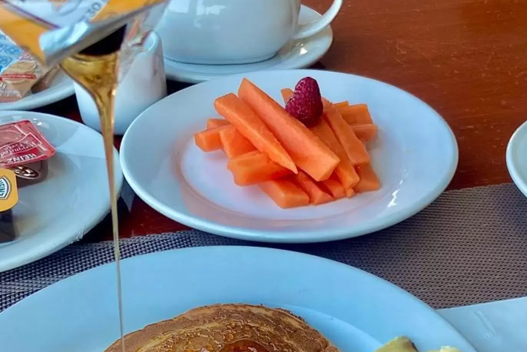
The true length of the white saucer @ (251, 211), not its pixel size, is 17.4 centimeters.
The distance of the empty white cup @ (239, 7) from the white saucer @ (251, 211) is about 15.5 centimeters.
